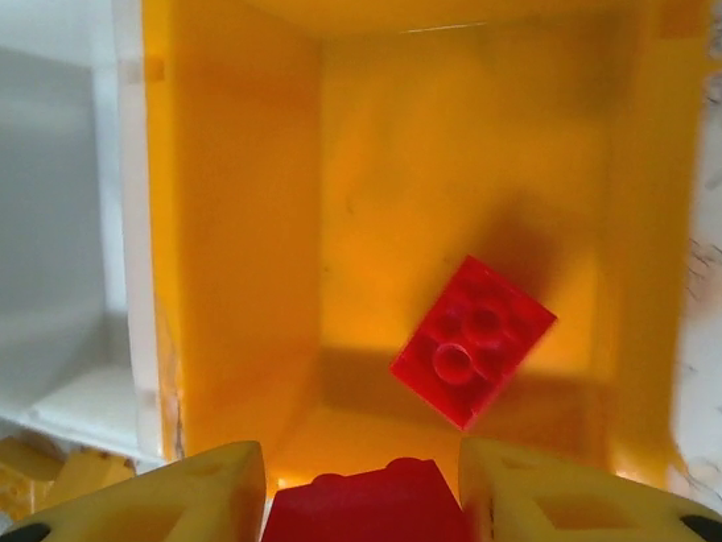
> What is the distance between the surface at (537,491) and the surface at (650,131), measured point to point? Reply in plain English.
roughly 6.3 cm
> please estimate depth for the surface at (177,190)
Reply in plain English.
Roughly 13.2 cm from the viewpoint.
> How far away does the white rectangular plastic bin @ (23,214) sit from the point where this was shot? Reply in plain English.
I'd estimate 21.5 cm.
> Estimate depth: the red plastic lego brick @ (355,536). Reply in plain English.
I'd estimate 7.7 cm.
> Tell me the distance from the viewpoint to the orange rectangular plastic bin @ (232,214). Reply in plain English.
The depth is 15.3 cm.
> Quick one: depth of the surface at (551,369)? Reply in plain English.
It's 17.4 cm away.
